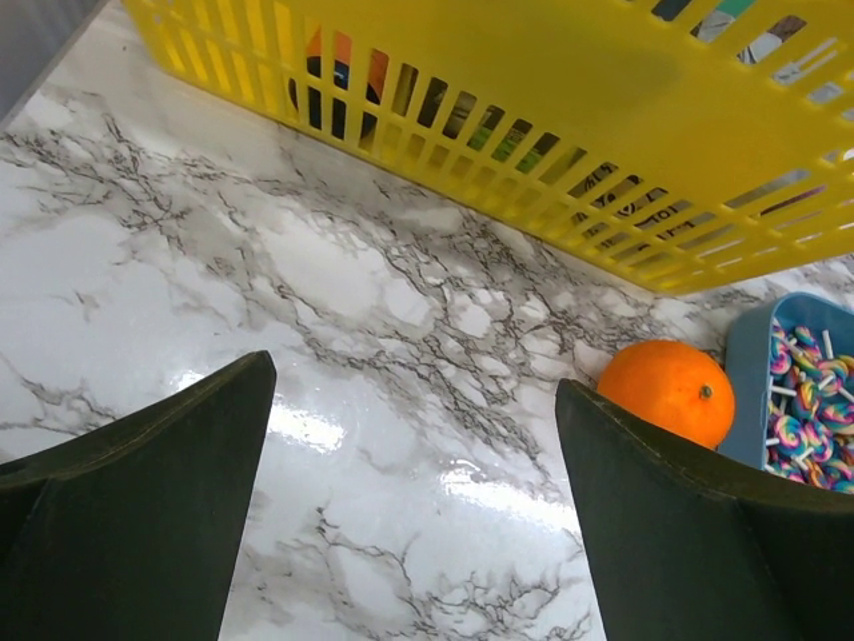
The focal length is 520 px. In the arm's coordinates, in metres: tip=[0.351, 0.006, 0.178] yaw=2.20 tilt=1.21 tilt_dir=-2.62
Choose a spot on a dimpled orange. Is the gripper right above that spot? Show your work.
Dimpled orange: at (665, 381)
Where the gripper would land: (343, 445)
Offset right in the picture ~ 0.166 m
Offset up in the picture ~ 0.030 m
Picture right, in the arm's axes = (cos(yaw), sin(yaw)) = (cos(2.20), sin(2.20)) = (-0.589, 0.808)
Picture up, in the arm's axes = (-sin(yaw), cos(yaw)) = (-0.808, -0.589)
Move = offset right * picture right + offset up * picture up = 0.166 * (-0.589, 0.808) + 0.030 * (-0.808, -0.589) = (-0.122, 0.116) m
Target = tip + move = (0.351, 0.006) + (-0.122, 0.116) = (0.229, 0.122) m
Distance to move = sqrt((-0.122)**2 + 0.116**2) = 0.168 m
Lined up (within 0.02 m)? 0.168 >= 0.02, so no
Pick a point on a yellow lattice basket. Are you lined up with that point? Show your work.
Yellow lattice basket: at (671, 156)
Where the gripper would land: (343, 445)
Offset right in the picture ~ 0.126 m
Offset up in the picture ~ 0.117 m
Picture right, in the arm's axes = (cos(yaw), sin(yaw)) = (cos(2.20), sin(2.20)) = (-0.589, 0.808)
Picture up, in the arm's axes = (-sin(yaw), cos(yaw)) = (-0.808, -0.589)
Move = offset right * picture right + offset up * picture up = 0.126 * (-0.589, 0.808) + 0.117 * (-0.808, -0.589) = (-0.169, 0.033) m
Target = tip + move = (0.351, 0.006) + (-0.169, 0.033) = (0.182, 0.039) m
Distance to move = sqrt((-0.169)**2 + 0.033**2) = 0.172 m
Lined up (within 0.02 m)? 0.172 >= 0.02, so no
